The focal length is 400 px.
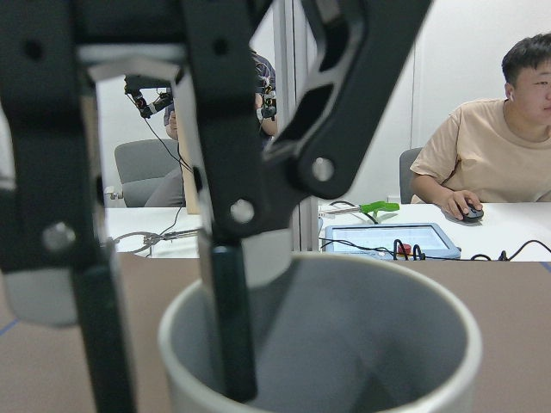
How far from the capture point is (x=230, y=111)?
83mm

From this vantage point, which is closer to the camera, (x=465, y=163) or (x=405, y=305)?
(x=405, y=305)

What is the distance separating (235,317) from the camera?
0.097 metres

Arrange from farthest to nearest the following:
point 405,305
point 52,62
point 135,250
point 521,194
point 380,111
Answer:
point 521,194
point 135,250
point 405,305
point 380,111
point 52,62

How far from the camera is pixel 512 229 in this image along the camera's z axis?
1089mm

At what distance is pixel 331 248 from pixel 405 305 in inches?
32.74

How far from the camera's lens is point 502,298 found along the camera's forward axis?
1.850ft

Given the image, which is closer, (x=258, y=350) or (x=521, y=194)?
(x=258, y=350)

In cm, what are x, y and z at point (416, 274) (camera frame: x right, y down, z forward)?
(4.7, 2.4, 13.4)

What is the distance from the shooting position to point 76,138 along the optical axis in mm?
77

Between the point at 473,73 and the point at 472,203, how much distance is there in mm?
1549

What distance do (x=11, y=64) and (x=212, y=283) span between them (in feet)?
0.196

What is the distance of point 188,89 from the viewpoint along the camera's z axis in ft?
0.269

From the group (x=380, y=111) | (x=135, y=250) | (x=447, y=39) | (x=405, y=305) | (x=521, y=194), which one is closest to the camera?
(x=380, y=111)

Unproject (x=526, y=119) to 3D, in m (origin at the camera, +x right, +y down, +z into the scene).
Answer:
(0.747, -0.257, 1.186)

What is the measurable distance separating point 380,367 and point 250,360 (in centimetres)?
7.2

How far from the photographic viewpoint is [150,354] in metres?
0.481

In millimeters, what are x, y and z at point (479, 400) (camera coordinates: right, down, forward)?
(197, 191, 387)

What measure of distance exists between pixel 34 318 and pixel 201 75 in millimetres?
61

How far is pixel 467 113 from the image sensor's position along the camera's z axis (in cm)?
133.6

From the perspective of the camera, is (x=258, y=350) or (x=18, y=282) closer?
(x=18, y=282)

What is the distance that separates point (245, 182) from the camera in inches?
3.54

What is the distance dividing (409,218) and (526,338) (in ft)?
2.481
